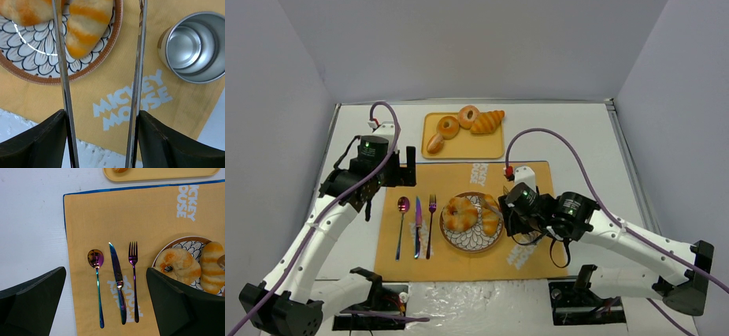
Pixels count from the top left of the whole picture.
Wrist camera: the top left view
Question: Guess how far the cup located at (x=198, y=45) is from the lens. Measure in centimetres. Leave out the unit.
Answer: 29

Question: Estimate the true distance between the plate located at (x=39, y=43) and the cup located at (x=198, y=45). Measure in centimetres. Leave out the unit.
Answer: 24

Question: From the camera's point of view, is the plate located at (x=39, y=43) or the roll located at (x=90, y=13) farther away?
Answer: plate

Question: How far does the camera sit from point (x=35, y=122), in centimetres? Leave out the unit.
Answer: 33

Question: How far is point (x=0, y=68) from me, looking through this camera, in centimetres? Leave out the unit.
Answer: 31

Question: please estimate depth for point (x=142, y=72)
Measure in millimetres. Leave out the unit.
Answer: 300

